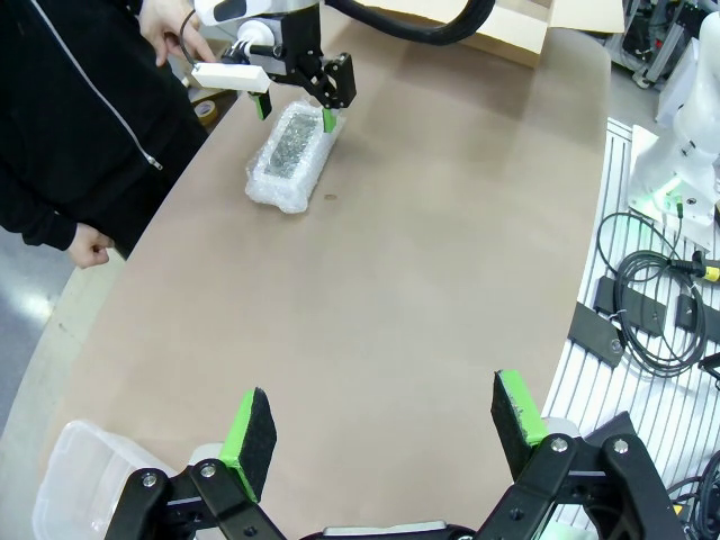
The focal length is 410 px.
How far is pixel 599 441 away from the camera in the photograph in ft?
1.707

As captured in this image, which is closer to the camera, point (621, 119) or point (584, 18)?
point (584, 18)

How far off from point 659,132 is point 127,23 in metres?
2.251

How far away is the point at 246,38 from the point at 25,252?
6.693 feet

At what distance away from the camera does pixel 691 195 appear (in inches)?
23.09

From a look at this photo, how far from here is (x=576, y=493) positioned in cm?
8.6

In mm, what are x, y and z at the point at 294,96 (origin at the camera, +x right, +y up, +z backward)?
(-106, 293, -621)

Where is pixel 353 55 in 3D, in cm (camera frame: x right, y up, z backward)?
(-0.9, 38.4, -64.6)

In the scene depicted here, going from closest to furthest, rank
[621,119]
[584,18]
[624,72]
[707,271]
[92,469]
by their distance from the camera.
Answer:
[92,469] < [584,18] < [707,271] < [621,119] < [624,72]

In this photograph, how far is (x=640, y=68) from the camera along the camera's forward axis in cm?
160.5

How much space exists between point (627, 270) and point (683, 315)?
0.151 m

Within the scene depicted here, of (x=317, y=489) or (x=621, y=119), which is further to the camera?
(x=621, y=119)

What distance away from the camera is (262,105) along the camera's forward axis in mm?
470

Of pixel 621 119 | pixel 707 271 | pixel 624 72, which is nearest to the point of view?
pixel 707 271

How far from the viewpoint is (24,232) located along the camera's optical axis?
514mm

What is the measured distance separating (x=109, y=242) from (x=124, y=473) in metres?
0.443

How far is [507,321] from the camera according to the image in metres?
0.473

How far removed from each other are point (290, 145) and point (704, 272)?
2.521 ft

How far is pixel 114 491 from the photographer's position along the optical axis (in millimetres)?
422

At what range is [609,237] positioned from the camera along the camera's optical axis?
2.145 ft

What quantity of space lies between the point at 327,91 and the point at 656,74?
2.169m

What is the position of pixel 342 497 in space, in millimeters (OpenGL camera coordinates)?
(-18, -254, -415)

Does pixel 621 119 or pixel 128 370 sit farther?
pixel 621 119
